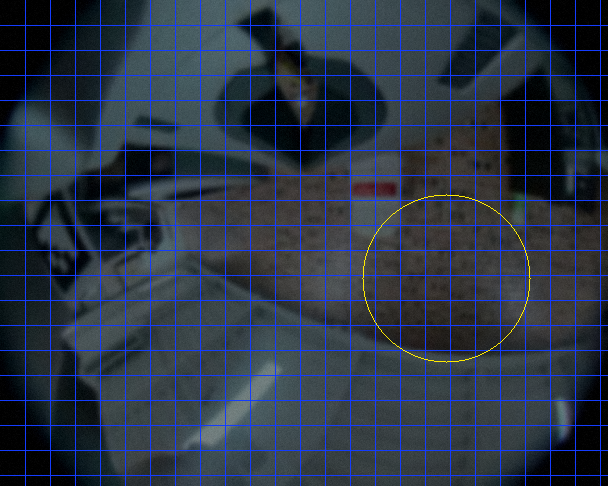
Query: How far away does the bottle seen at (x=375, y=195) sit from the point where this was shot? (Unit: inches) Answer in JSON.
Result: {"result_in": 21.5}
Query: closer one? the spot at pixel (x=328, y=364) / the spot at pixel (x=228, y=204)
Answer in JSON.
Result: {"result": "spot at pixel (x=328, y=364)"}
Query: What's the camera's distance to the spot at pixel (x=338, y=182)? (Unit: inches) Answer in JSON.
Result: {"result_in": 34.8}
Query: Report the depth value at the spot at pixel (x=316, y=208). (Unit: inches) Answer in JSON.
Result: {"result_in": 41.5}
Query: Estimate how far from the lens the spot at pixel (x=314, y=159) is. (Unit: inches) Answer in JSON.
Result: {"result_in": 3.5}
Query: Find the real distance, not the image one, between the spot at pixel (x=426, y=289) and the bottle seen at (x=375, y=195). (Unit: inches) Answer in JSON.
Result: {"result_in": 33.9}
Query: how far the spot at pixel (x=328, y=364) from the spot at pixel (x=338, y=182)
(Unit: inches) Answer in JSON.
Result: {"result_in": 71.7}
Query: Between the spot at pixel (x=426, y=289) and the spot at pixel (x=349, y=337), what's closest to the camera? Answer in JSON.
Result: {"result": "spot at pixel (x=426, y=289)"}
